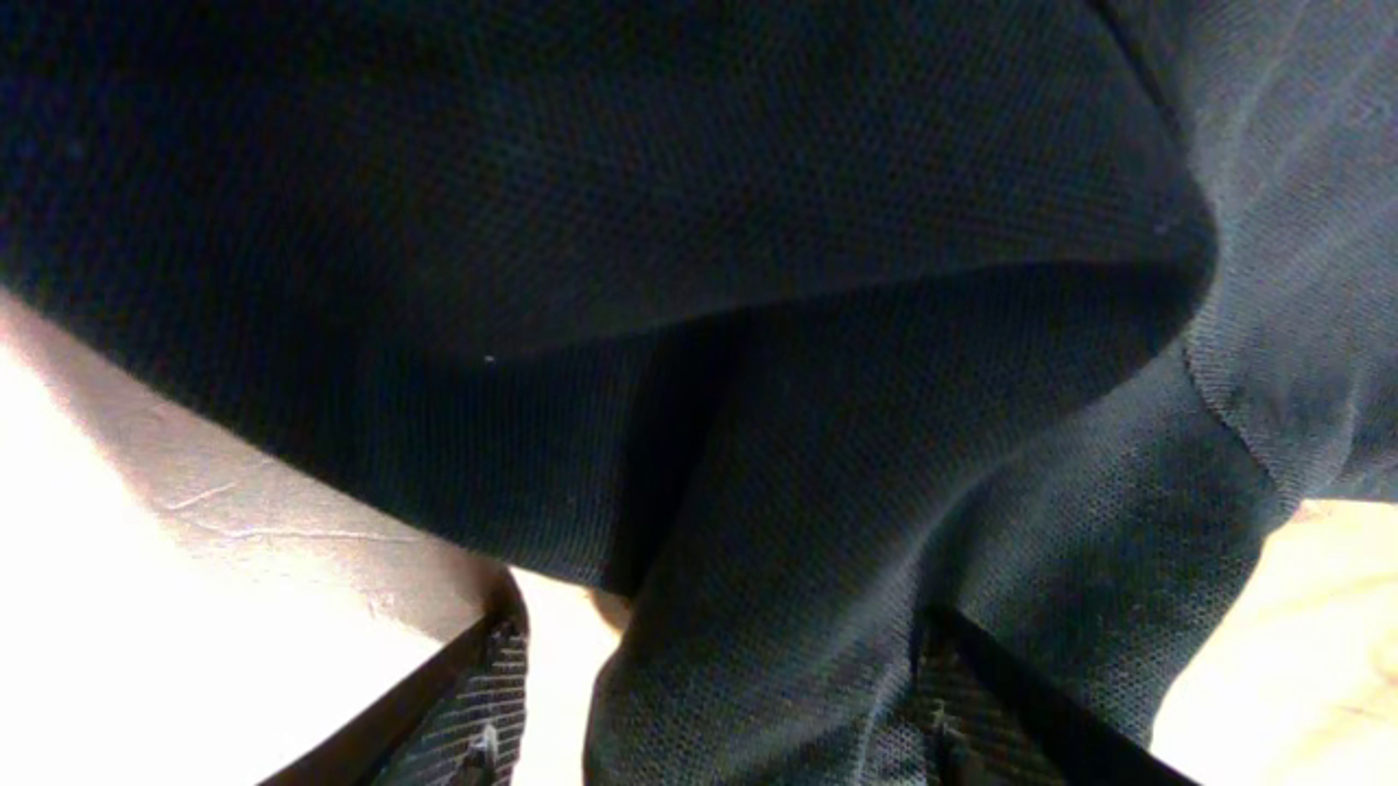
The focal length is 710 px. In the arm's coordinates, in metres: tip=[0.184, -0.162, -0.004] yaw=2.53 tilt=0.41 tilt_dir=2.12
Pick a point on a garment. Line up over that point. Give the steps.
Garment: at (826, 315)
Spot straight below the gripper: (697, 644)
Gap right in the picture ≈ 0.011 m
Gap up in the picture ≈ 0.050 m
Picture right, in the arm's axes = (cos(yaw), sin(yaw)) = (cos(2.53), sin(2.53)) = (-0.819, 0.574)
Picture up, in the arm's axes = (-sin(yaw), cos(yaw)) = (-0.574, -0.819)
Move = gap right × picture right + gap up × picture up = 0.011 × (-0.819, 0.574) + 0.050 × (-0.574, -0.819) = (-0.038, -0.035) m
Goal = tip + move = (0.184, -0.162) + (-0.038, -0.035) = (0.146, -0.197) m
Distance to move = √((-0.038)² + (-0.035)²) = 0.052 m
Lined up before moving (within 0.02 m)? 0.052 ≥ 0.02, so no
